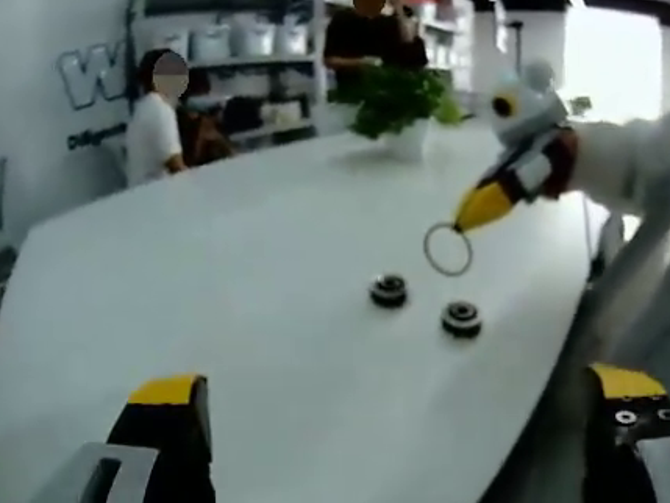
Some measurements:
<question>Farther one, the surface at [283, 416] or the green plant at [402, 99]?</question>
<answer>The green plant at [402, 99], by depth.</answer>
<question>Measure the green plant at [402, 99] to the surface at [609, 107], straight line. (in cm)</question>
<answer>The distance is about 471.7 cm.</answer>
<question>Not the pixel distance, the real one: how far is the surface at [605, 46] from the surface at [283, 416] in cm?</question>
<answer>562.1 cm or so.</answer>
